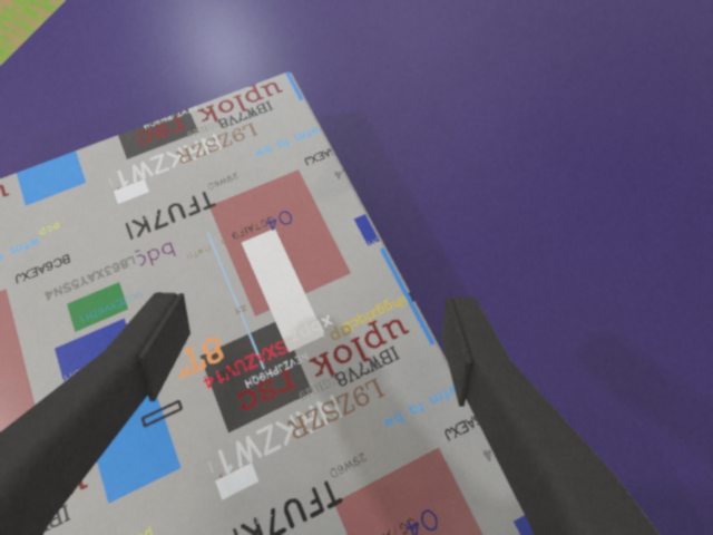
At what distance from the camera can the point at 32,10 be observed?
137.8 centimetres

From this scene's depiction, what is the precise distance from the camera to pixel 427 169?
0.722ft

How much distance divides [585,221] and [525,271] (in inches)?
1.46

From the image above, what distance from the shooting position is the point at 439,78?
0.237 meters

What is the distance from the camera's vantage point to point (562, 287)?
20.1cm

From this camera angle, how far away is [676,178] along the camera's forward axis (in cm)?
21.9

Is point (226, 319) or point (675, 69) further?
point (675, 69)

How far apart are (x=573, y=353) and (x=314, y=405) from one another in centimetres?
10.6

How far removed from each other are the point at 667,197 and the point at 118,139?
0.761 feet

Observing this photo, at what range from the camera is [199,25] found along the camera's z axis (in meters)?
0.248

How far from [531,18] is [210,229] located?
19.9 centimetres

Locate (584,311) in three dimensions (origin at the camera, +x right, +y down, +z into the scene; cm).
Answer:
(9.3, 1.8, 19.8)

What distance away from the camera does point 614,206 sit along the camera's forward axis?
214mm

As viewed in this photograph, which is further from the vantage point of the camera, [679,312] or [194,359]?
[679,312]

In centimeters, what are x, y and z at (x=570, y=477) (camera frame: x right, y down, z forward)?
(3.3, 3.3, 7.6)

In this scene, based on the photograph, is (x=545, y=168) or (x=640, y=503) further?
(x=545, y=168)

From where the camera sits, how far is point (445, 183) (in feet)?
0.714
